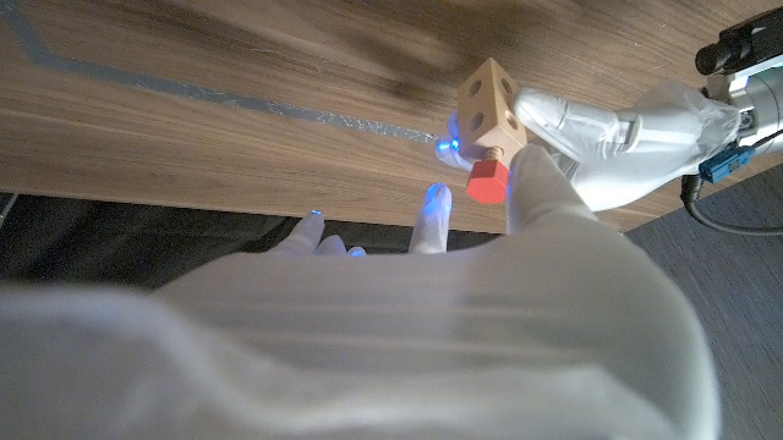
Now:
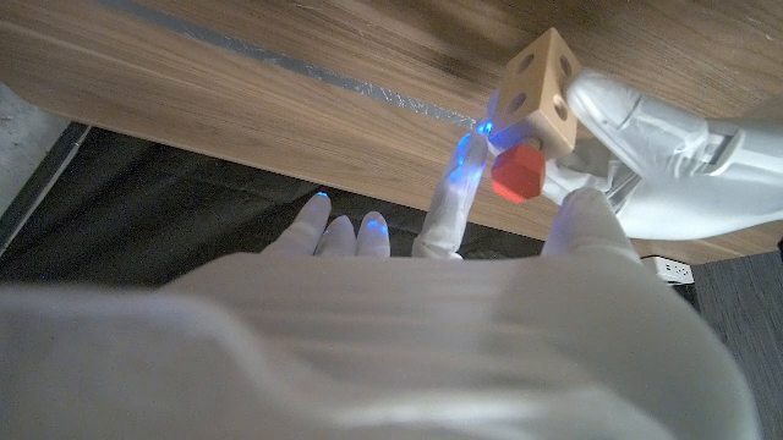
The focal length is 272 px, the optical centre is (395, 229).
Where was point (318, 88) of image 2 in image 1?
[280, 123]
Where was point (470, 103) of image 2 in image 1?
[422, 119]
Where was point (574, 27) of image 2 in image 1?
[498, 48]
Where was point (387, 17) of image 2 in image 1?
[341, 53]
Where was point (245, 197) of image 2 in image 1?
[209, 242]
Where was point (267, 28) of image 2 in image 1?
[226, 73]
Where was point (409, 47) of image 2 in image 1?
[363, 77]
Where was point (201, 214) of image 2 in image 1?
[162, 268]
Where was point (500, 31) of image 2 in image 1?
[440, 56]
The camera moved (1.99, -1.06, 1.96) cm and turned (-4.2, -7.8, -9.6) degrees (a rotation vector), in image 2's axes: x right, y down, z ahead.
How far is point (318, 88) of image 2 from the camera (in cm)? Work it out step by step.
In image 1: (280, 123)
Lens distortion: small, but non-square pixels can throw off triangulation
Depth ≈ 33.8 cm
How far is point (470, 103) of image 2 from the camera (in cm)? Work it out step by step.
In image 1: (422, 119)
Lens distortion: small, but non-square pixels can throw off triangulation
Depth ≈ 33.7 cm
